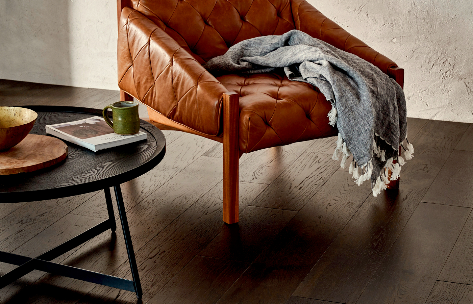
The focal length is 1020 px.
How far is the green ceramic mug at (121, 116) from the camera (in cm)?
311.0
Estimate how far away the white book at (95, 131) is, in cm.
311.1
